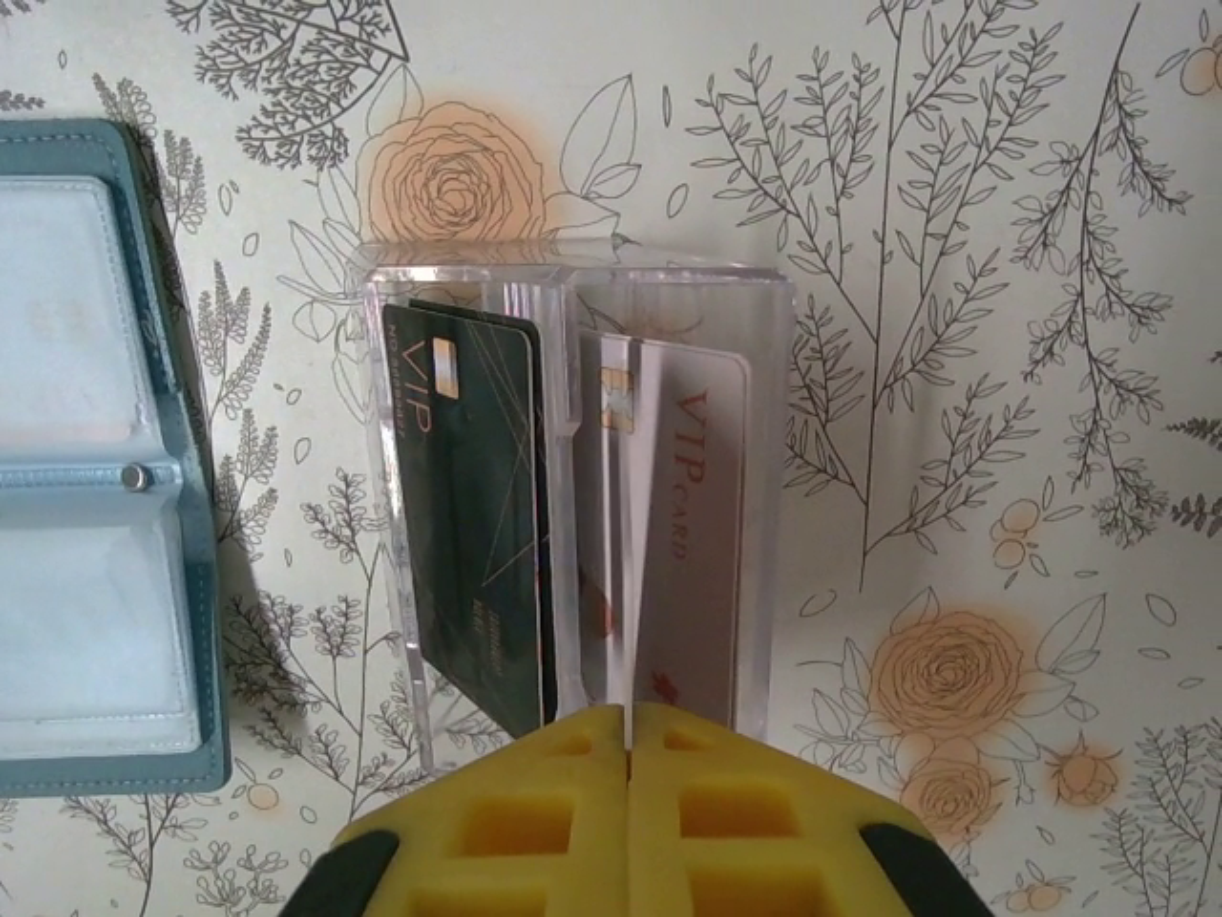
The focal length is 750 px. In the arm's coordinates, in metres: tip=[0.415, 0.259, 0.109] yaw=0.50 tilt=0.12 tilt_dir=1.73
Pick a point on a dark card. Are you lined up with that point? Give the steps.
Dark card: at (478, 516)
Spot straight below the gripper: (614, 599)
Offset right in the picture ≈ -0.026 m
Offset up in the picture ≈ 0.007 m
Picture right, in the arm's axes = (cos(yaw), sin(yaw)) = (cos(0.50), sin(0.50)) = (0.878, 0.479)
Picture up, in the arm's axes = (-sin(yaw), cos(yaw)) = (-0.479, 0.878)
Move = offset right × picture right + offset up × picture up = -0.026 × (0.878, 0.479) + 0.007 × (-0.479, 0.878) = (-0.026, -0.006) m
Target = tip + move = (0.415, 0.259) + (-0.026, -0.006) = (0.389, 0.253) m
Distance to move = √((-0.026)² + (-0.006)²) = 0.027 m
Lined up (within 0.02 m)? 0.027 ≥ 0.02, so no
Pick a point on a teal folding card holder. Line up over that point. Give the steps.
Teal folding card holder: at (96, 478)
Spot straight below the gripper: (614, 599)
Offset right in the picture ≈ -0.118 m
Offset up in the picture ≈ 0.007 m
Picture right, in the arm's axes = (cos(yaw), sin(yaw)) = (cos(0.50), sin(0.50)) = (0.878, 0.479)
Picture up, in the arm's axes = (-sin(yaw), cos(yaw)) = (-0.479, 0.878)
Move = offset right × picture right + offset up × picture up = -0.118 × (0.878, 0.479) + 0.007 × (-0.479, 0.878) = (-0.107, -0.050) m
Target = tip + move = (0.415, 0.259) + (-0.107, -0.050) = (0.308, 0.209) m
Distance to move = √((-0.107)² + (-0.050)²) = 0.118 m
Lined up before moving (within 0.02 m)? 0.118 ≥ 0.02, so no
